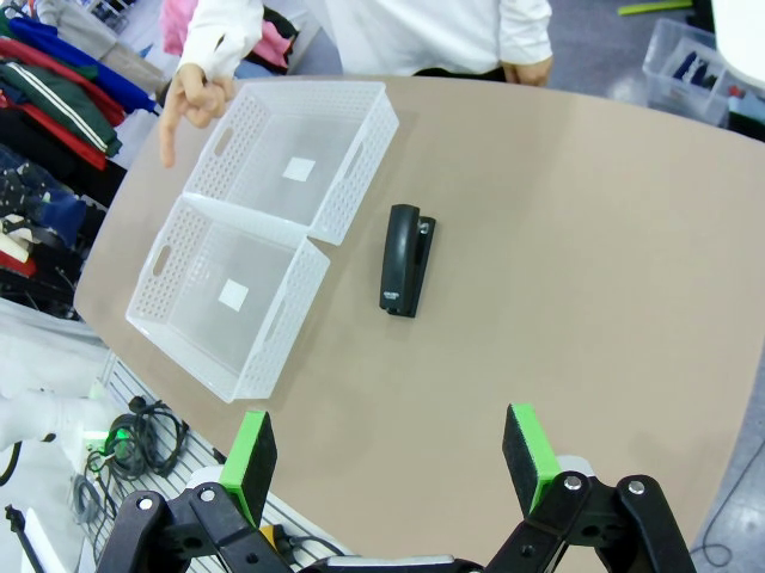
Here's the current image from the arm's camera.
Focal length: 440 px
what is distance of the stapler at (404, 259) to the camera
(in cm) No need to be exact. around 45 cm
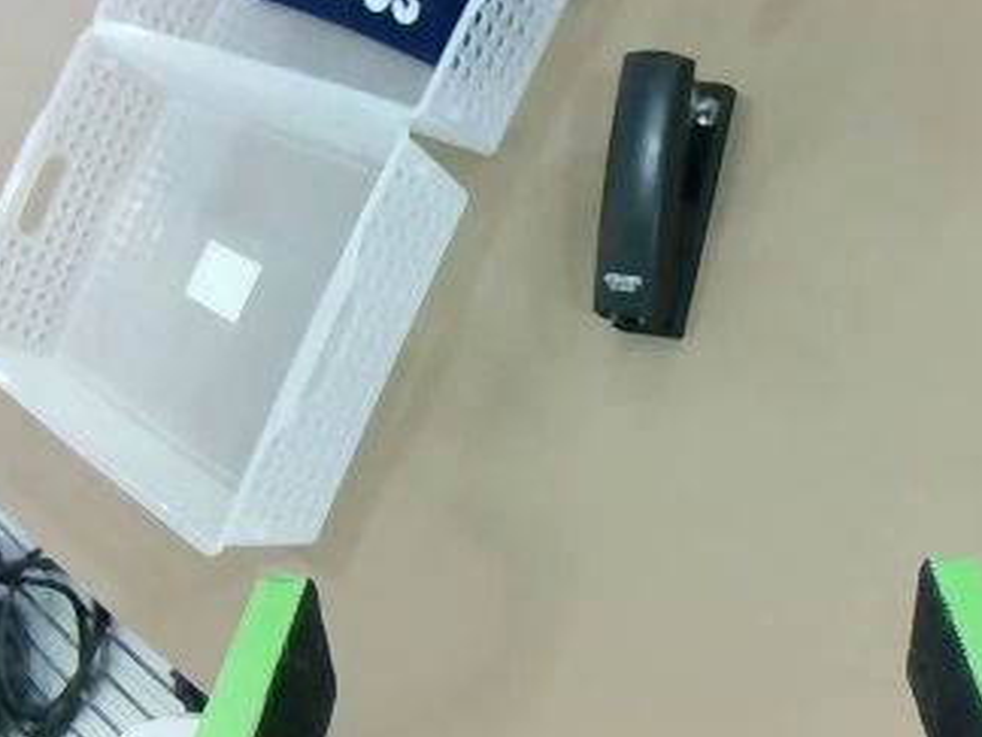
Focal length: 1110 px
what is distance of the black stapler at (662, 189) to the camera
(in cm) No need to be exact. around 45 cm
